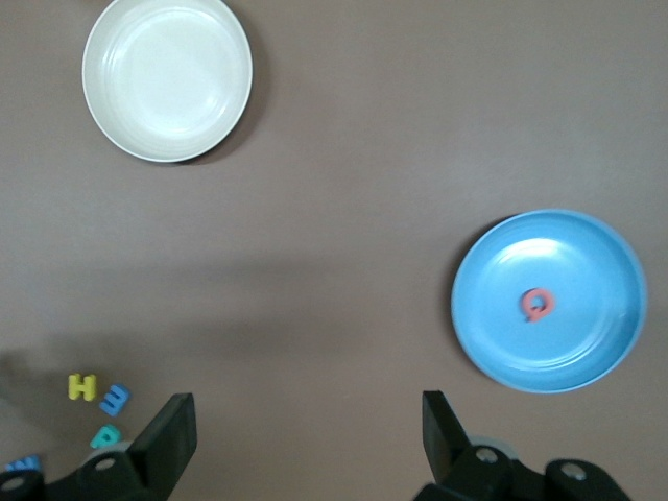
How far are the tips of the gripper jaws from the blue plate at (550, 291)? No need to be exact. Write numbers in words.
Thirty-seven centimetres.

